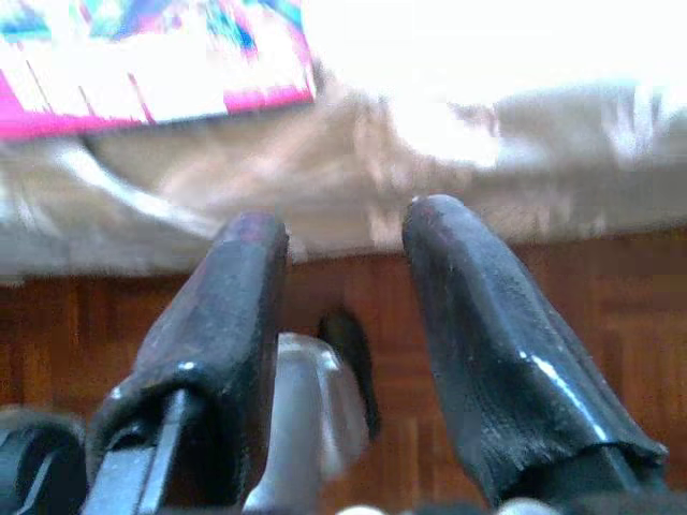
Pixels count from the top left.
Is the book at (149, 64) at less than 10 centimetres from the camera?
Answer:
No
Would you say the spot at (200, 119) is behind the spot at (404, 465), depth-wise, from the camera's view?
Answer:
No
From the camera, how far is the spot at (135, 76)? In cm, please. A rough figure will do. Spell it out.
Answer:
Twenty-five centimetres
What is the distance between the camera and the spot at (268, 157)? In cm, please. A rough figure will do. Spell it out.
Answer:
Twenty-seven centimetres
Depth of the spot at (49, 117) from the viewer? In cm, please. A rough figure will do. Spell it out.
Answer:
Twenty-six centimetres
